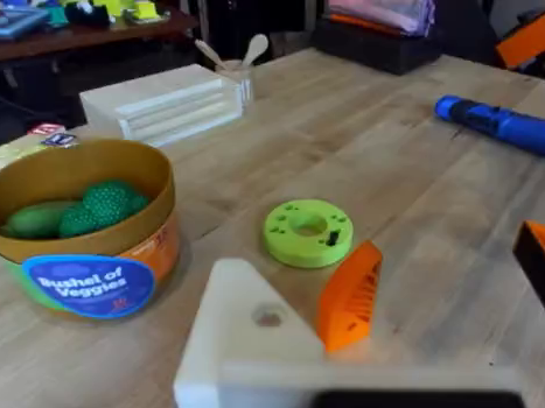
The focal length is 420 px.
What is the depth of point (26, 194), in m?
0.350
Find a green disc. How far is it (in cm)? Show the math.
Position in the image: (308, 227)
Edges: (264, 233), (353, 233)
Apparent size = 353 - 264 = 89 px
Actual size ≈ 8.5 cm
Depth = focal length × actual size / apparent size = 420 × 8.5 / 89 = 40.1 cm
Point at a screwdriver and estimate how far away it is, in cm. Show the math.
Position in the image: (537, 134)
Edges: (509, 142), (517, 113)
Apparent size = √((517 - 509)² + (142 - 113)²) = 30 px
Actual size ≈ 4.2 cm
Depth = focal length × actual size / apparent size = 420 × 4.2 / 30 = 58.8 cm
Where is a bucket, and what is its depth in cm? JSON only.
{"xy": [93, 274], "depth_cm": 29.3}
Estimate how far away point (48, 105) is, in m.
1.294
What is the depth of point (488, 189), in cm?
51.9
